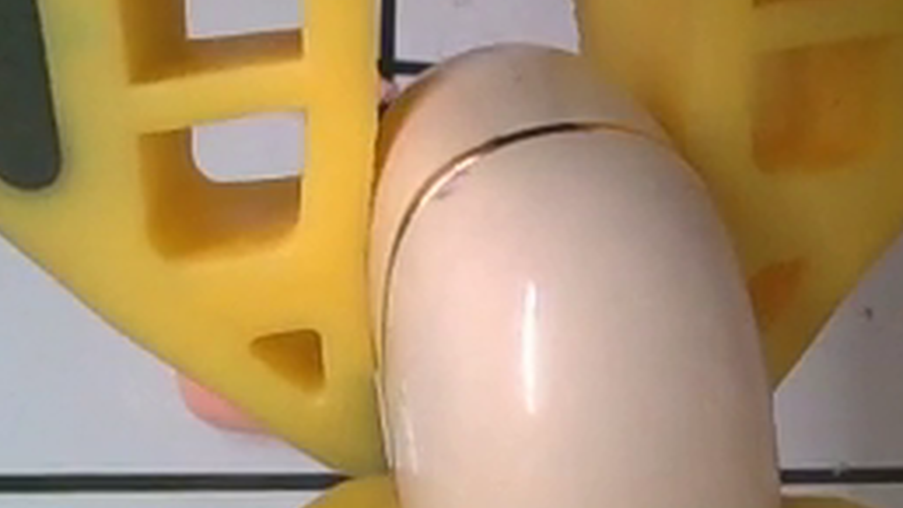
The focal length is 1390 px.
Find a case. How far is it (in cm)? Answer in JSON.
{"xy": [579, 408], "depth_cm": 7.6}
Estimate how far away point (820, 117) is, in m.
0.101
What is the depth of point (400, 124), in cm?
9.1
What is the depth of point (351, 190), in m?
0.090
